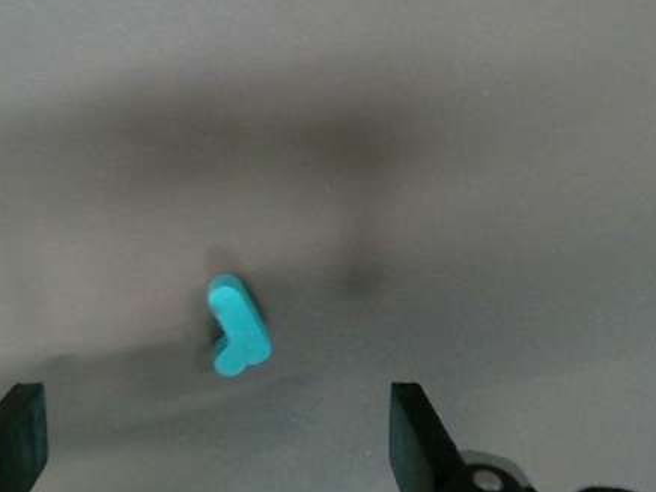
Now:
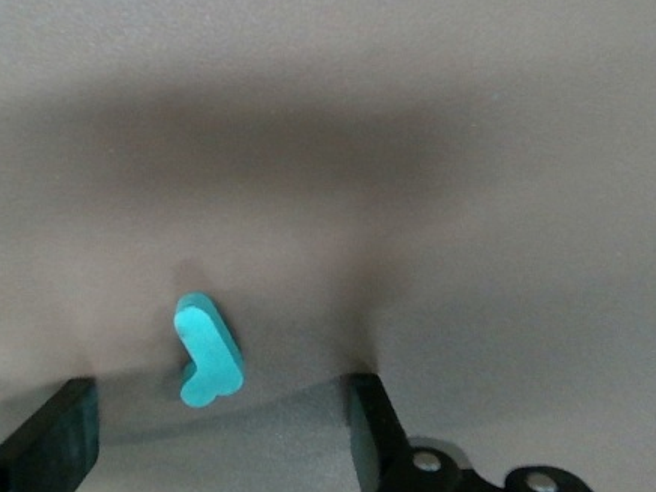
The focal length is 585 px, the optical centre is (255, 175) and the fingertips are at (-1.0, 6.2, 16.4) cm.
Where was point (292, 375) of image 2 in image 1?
[313, 346]
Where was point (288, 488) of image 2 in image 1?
[311, 448]
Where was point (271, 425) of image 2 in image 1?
[294, 391]
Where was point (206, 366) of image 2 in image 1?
[237, 338]
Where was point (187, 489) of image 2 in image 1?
[220, 453]
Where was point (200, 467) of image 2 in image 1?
[232, 431]
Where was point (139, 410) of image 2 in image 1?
[174, 380]
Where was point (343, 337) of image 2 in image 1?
[358, 310]
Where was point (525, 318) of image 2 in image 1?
[519, 287]
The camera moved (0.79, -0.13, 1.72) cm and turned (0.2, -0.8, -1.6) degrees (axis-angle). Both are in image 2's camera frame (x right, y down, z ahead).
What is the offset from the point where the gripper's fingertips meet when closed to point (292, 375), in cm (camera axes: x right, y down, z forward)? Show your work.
Same point in image 1: (313, 346)
Lens distortion: small
Corrected for the turn = (313, 346) rotated by (-0.2, 0.8, 1.6) degrees = (316, 350)
Parallax in y = 350 − 375 = -25 px
Pixels from centre = 350 − 175 = 175 px
Depth = (focal length × move down − pixels from centre × move ahead) ÷ parallax = (585 × (-0.13) − 175 × 1.72) ÷ (-25) = (-76.05 − 301) ÷ (-25) = -377.05 ÷ (-25) = 15.1 cm
Right of the camera = (x − centre x) × depth ÷ focal length = (292 − 255) × 15.1 ÷ 585 = 1.0 cm
Down from the camera = (y − centre y) × depth ÷ focal length = (375 − 175) × 15.1 ÷ 585 = 5.2 cm
Offset = (right, down, depth) − fingertips = (1.0, 5.2, 15.1) − (-1.0, 6.2, 16.4) = (2.0, -1.0, -1.3) cm
Between the fingers? maybe
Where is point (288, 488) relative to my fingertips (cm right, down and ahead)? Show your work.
Same point in image 1: (311, 448)
Lens distortion: small
Corrected for the turn = (311, 448) rotated by (-0.2, 0.8, 1.6) degrees = (312, 452)
Parallax in y = 452 − 488 = -36 px
Pixels from centre = 452 − 175 = 277 px
Depth = (focal length × move down − pixels from centre × move ahead) ÷ parallax = (585 × (-0.13) − 277 × 1.72) ÷ (-36) = (-76.05 − 476.44) ÷ (-36) = -552.49 ÷ (-36) = 15.3 cm
Right of the camera = (x − centre x) × depth ÷ focal length = (288 − 255) × 15.3 ÷ 585 = 0.9 cm
Down from the camera = (y − centre y) × depth ÷ focal length = (488 − 175) × 15.3 ÷ 585 = 8.2 cm
Offset = (right, down, depth) − fingertips = (0.9, 8.2, 15.3) − (-1.0, 6.2, 16.4) = (1.9, 2.0, -1.1) cm
Between the fingers? no
